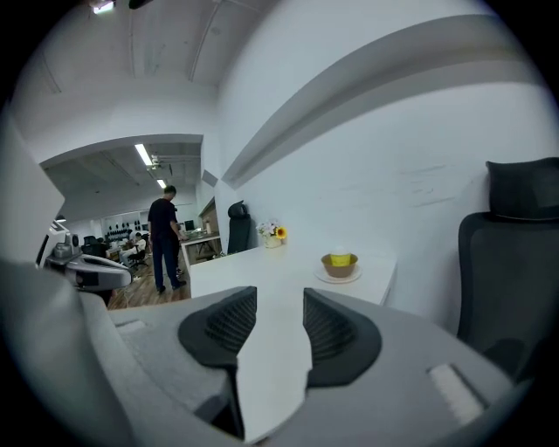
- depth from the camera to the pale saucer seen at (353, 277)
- It's 34.9 cm away.
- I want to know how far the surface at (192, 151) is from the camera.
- About 292.5 cm from the camera.
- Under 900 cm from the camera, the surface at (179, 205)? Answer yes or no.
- yes
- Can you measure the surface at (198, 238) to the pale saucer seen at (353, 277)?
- My estimate is 257.1 cm.
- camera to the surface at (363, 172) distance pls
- Around 44.6 cm.
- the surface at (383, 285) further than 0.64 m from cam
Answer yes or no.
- no
